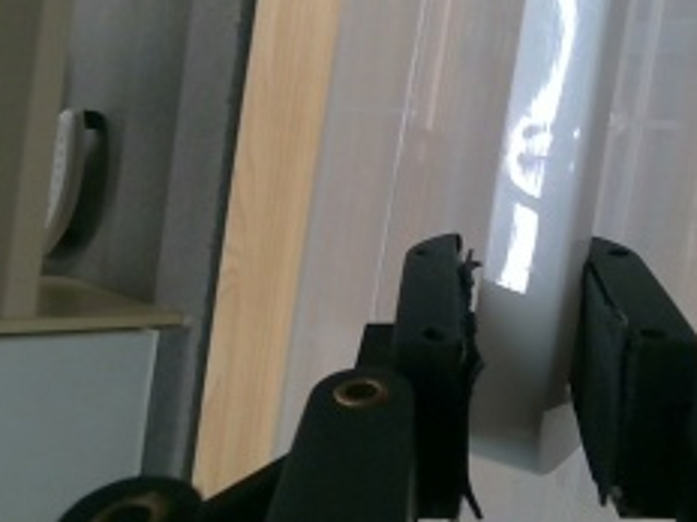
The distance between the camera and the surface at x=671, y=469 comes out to 7.6 centimeters.
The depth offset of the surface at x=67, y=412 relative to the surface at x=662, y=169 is 113.6 centimeters.
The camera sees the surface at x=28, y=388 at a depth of 135.7 centimeters.
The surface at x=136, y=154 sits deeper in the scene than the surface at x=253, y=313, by 126.8 centimeters.
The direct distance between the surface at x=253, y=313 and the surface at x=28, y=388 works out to 104.9 centimeters.
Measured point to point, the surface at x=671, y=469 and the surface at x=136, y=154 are 179.4 centimeters apart.
